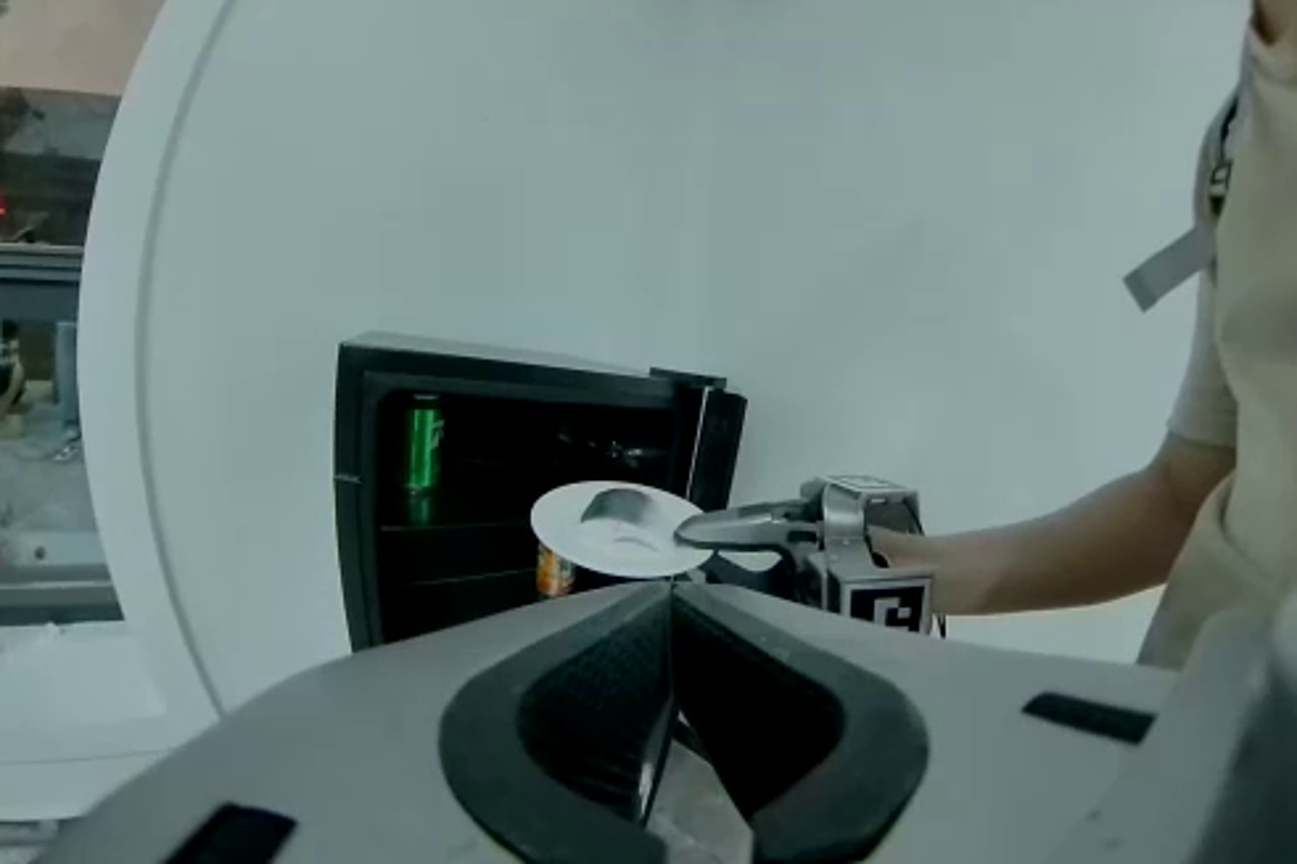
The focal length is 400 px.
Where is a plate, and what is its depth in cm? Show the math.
Pixel: (616, 527)
Opposite edges: (534, 531), (674, 531)
Size in pixels = 674 - 534 = 140 px
Real size ≈ 11.1 cm
Depth = focal length * real size / size in pixels = 400 * 11.1 / 140 = 31.7 cm
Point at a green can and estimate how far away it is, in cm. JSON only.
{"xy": [418, 442], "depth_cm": 40.8}
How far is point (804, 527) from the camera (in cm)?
27.2
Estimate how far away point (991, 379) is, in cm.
55.3
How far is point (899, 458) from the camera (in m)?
0.642
